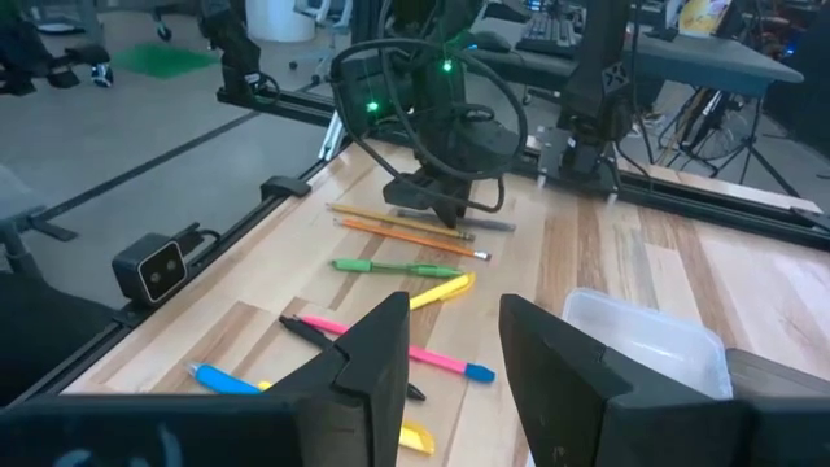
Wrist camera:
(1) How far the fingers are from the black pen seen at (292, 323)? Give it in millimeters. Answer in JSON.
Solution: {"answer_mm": 290}
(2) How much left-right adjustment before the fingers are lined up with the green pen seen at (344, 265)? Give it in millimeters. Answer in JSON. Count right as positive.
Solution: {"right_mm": -86}
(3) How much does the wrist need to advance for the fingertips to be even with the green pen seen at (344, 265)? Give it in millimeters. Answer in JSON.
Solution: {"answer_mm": 301}
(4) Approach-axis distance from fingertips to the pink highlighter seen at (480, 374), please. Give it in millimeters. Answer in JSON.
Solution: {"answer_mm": 188}
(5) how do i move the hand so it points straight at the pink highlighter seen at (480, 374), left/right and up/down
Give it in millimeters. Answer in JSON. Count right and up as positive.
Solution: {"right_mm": 41, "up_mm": -172}
